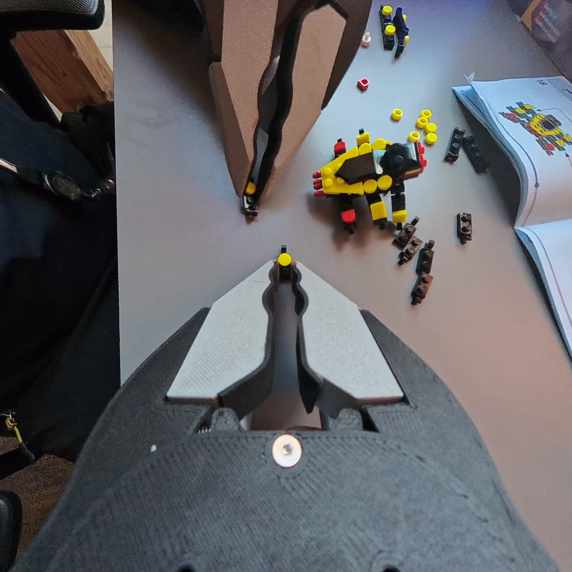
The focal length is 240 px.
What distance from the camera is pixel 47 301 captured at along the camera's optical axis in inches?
9.01

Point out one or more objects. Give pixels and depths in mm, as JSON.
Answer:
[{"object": "yellow round tile", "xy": [284, 259], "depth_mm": 147}, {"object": "open instruction booklet", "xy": [526, 139], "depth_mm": 166}]

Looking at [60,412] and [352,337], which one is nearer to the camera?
[352,337]

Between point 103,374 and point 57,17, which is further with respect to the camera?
point 57,17

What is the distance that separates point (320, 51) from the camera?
128 mm

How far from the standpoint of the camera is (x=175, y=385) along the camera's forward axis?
6.7 cm

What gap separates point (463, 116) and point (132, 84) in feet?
0.858

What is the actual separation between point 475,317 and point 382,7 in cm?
27.6

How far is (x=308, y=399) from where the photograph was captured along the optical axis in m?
0.077

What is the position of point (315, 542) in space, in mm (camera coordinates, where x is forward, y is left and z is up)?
(39, -5, -41)

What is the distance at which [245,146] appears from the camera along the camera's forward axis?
0.134 metres

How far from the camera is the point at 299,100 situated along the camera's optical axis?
13.4 cm

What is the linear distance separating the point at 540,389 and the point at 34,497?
1200mm

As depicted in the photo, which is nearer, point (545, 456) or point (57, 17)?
point (545, 456)

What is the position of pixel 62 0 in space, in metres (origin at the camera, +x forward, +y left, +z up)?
(0.274, 0.256, 0.326)

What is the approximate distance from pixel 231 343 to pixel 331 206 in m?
0.126

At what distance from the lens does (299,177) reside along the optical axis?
0.173 meters

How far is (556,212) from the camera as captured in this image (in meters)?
0.166
